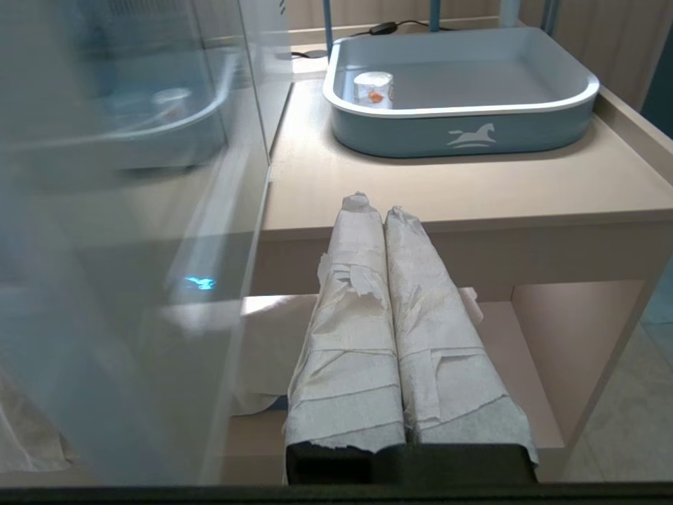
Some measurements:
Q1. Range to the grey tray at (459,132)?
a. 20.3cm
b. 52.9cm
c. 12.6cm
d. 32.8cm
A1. b

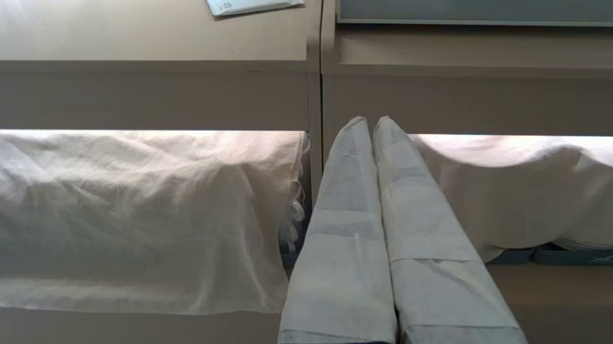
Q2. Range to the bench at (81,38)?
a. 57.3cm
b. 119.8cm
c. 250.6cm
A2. a

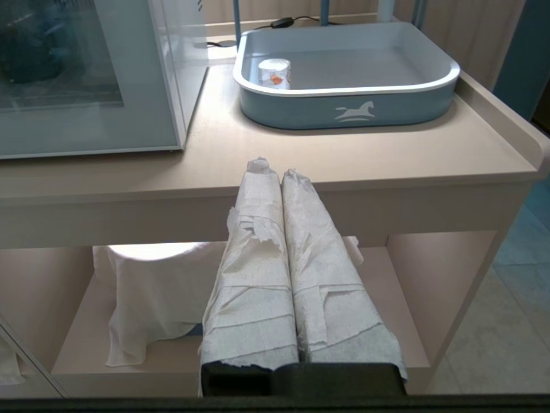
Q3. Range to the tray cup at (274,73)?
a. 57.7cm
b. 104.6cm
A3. a

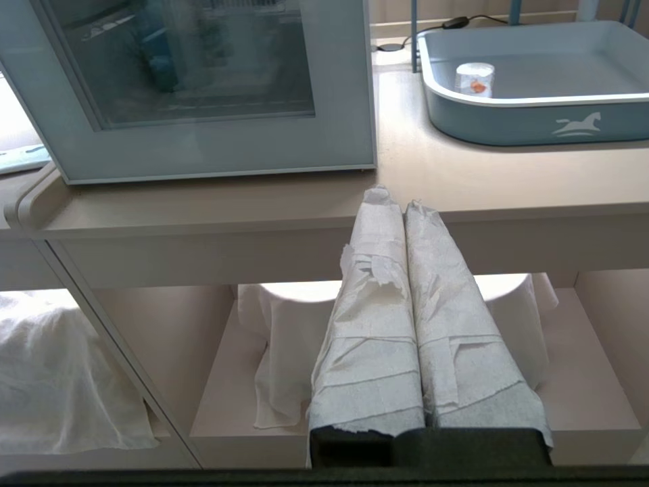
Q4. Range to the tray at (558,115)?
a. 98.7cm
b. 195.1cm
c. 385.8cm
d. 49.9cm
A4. d

